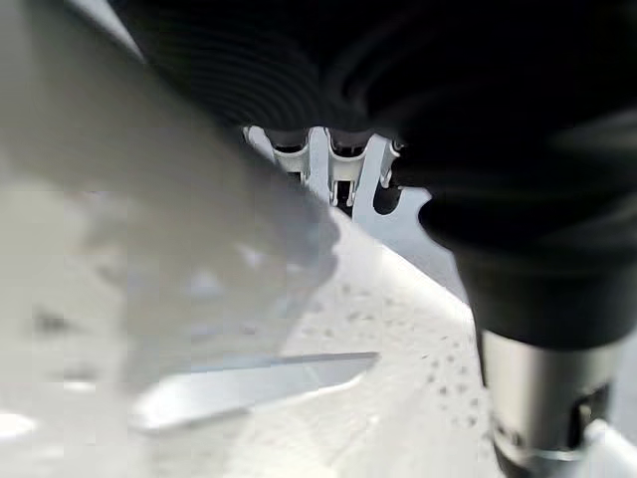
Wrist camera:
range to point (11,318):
5.6 inches
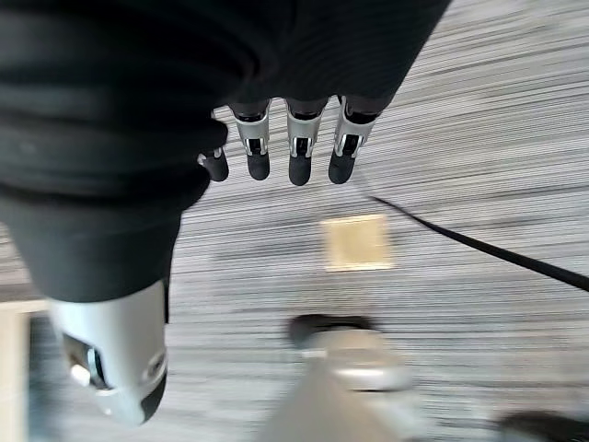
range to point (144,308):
2.8 inches
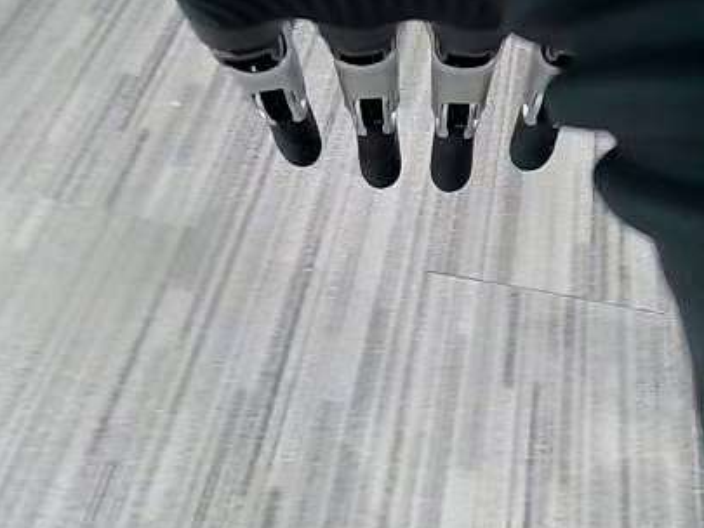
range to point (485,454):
21.9 inches
